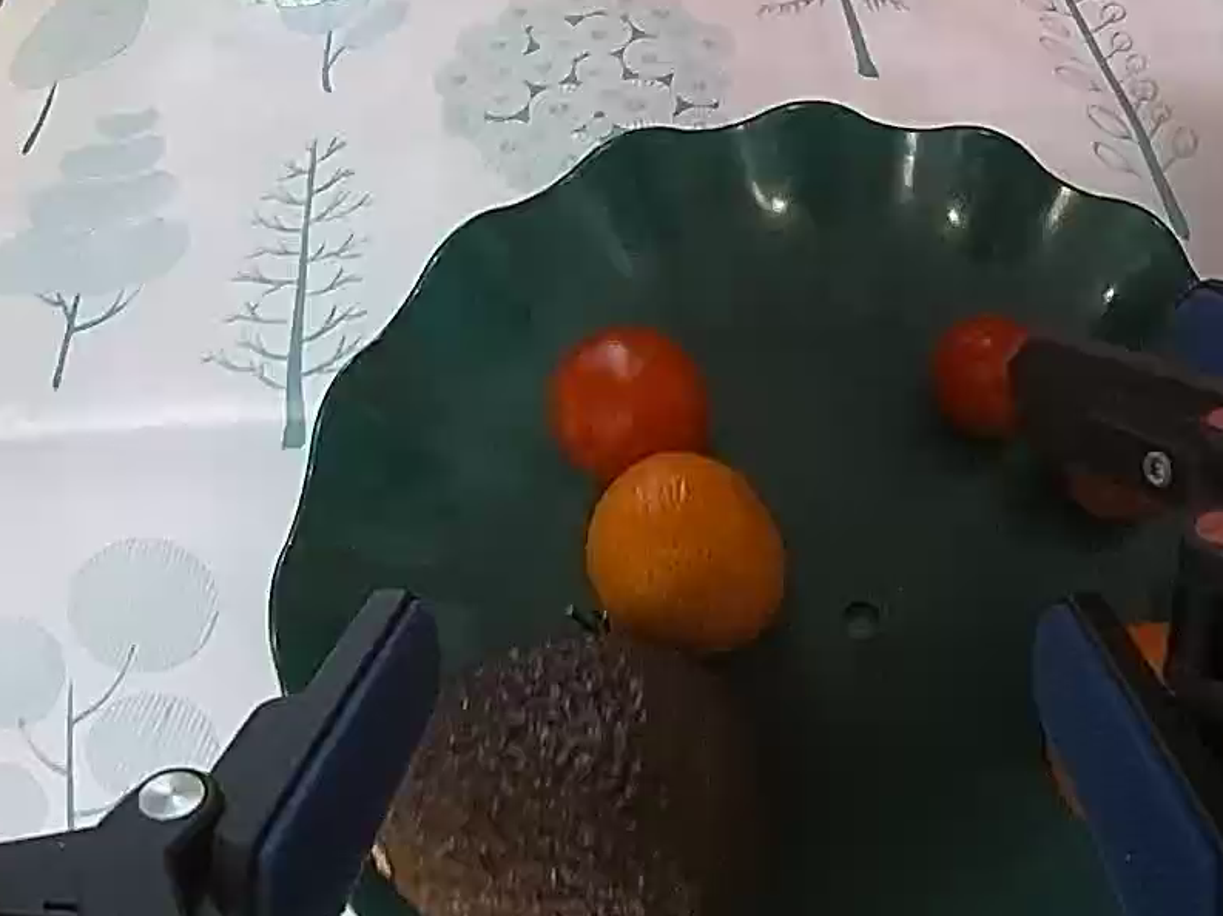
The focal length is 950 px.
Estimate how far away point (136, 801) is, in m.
0.068
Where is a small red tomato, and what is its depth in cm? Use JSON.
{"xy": [623, 397], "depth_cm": 19.0}
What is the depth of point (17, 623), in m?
0.184
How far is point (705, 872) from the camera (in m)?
0.129
